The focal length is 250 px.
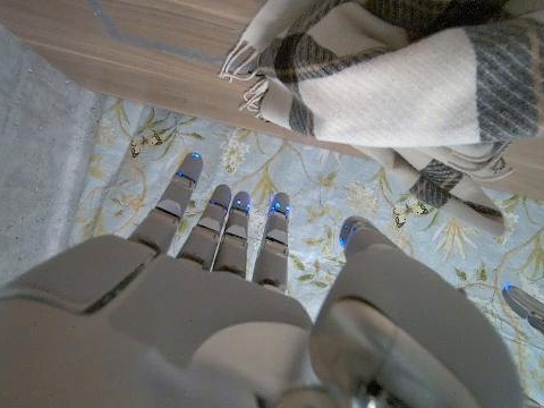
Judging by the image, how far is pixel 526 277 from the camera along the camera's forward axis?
0.663 m

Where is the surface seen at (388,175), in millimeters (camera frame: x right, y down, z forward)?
(285, -65, 657)

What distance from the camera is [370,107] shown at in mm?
218

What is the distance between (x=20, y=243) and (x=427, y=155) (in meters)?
0.757

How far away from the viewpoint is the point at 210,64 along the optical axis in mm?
388

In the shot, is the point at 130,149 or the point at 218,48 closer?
the point at 218,48

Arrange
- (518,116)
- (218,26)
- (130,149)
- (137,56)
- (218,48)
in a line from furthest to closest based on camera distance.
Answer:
(130,149)
(137,56)
(218,48)
(218,26)
(518,116)

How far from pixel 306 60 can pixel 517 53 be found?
0.457 feet

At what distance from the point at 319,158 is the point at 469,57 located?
0.465m

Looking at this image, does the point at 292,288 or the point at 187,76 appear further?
the point at 292,288

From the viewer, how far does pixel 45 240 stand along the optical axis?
56.8cm

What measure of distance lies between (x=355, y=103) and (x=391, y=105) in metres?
0.028

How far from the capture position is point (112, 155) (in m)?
0.612

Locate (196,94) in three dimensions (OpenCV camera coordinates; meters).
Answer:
(-0.152, -0.201, 0.499)

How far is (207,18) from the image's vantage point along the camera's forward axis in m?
0.300

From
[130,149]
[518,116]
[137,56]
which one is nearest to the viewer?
[518,116]

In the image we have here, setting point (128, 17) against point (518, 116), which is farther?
point (128, 17)

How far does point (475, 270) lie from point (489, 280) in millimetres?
39

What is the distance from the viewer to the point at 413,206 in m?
0.654

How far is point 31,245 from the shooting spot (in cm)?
52.8

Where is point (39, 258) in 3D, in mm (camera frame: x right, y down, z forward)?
(-557, 121, 554)

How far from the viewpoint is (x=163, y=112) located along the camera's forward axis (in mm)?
628

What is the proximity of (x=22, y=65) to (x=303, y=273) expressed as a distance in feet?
2.284
